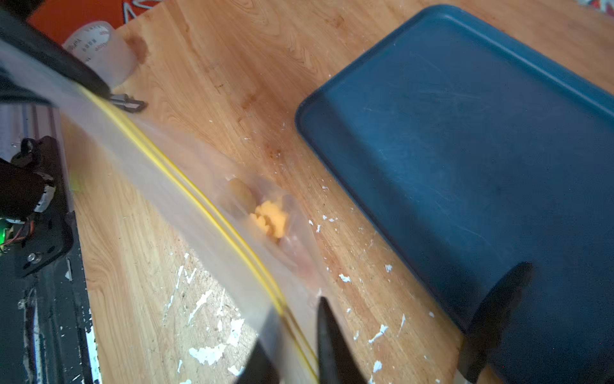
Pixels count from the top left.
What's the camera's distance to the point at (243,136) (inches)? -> Depth: 12 in.
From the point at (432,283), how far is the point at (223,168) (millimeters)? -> I'd say 263 mm.
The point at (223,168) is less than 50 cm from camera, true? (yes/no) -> yes
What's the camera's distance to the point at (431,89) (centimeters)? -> Depth: 27 cm.
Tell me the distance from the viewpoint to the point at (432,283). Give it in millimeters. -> Roughly 204 mm.
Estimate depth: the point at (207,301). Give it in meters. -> Around 0.23 m.
